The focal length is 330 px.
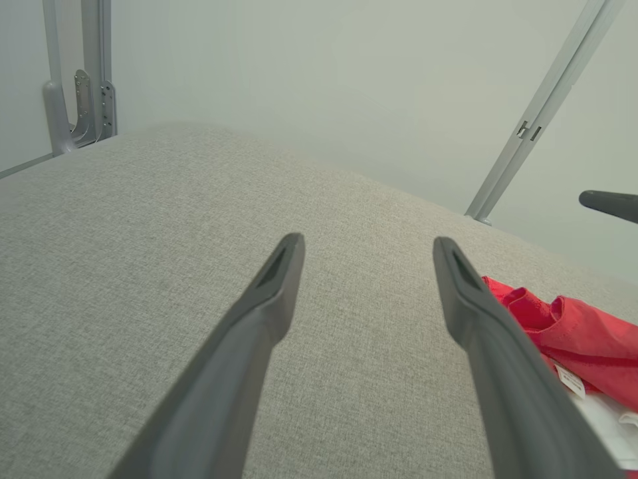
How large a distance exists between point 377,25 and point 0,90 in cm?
71.1

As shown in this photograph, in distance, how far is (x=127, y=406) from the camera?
0.602ft

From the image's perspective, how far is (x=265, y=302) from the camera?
0.078 metres

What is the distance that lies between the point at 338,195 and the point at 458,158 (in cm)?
45.4

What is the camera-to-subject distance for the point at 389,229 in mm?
364

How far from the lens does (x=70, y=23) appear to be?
28.20 inches

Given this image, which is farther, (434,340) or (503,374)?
(434,340)

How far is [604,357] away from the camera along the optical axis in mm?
223

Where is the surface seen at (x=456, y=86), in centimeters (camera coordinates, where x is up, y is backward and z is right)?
(32.2, -63.8, 28.8)

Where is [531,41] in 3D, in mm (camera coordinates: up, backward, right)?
(387, -564, 413)

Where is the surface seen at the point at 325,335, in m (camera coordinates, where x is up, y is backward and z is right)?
(-0.069, -0.237, 0.005)

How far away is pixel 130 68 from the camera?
78.0 cm

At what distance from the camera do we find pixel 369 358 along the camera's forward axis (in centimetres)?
23.0

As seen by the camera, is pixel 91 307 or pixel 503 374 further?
pixel 91 307

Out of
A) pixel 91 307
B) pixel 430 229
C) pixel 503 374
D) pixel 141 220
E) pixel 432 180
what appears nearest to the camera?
pixel 503 374

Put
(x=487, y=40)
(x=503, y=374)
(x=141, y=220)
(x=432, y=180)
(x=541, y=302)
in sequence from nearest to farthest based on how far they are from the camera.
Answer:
(x=503, y=374), (x=541, y=302), (x=141, y=220), (x=487, y=40), (x=432, y=180)

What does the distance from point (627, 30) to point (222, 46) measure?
82.2cm

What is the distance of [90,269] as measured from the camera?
0.239 metres

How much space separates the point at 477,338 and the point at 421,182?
2.427ft

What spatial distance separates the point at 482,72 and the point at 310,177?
1.546 ft

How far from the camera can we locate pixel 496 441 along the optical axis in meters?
0.061

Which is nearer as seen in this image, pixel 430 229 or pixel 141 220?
pixel 141 220

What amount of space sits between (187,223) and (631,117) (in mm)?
864
